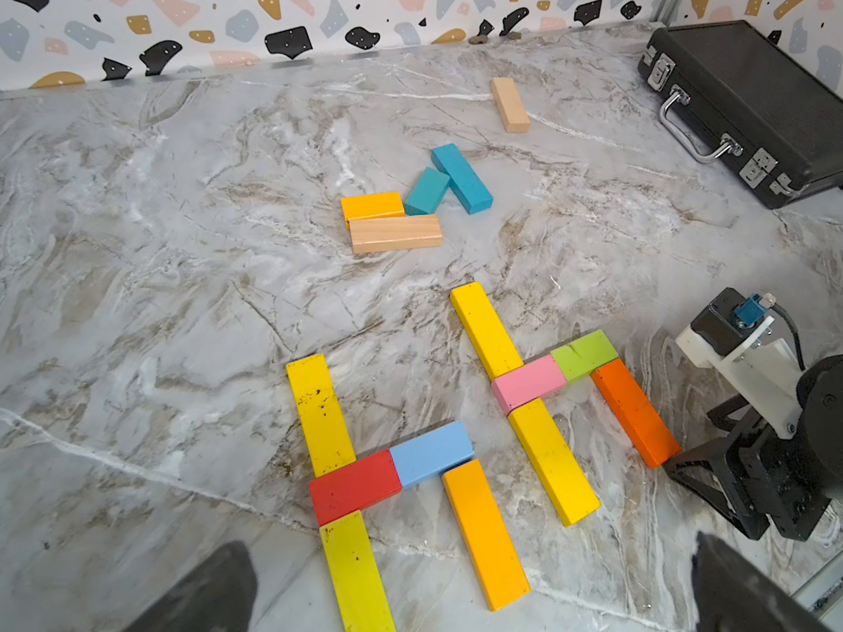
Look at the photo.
The Euclidean distance from the gripper fingertips to the short amber block at (x=373, y=204) is 39.7 cm.
The lateral shift required before the jaws line up with the orange block at (x=633, y=412) is 14.0 cm right.
The remaining forward travel before the fingers are even with the orange block at (x=633, y=412) is 24.1 cm.
The side-to-side move that centers the gripper on the red block at (x=353, y=486) is 8.3 cm left.
The lateral shift required before the jaws line up with the speckled yellow block at (x=318, y=414) is 11.6 cm left.
The approach-axis offset between the TCP and the red block at (x=353, y=486) is 16.5 cm.
Judging by eye, the speckled yellow block at (x=318, y=414) is 33.6 cm from the camera.
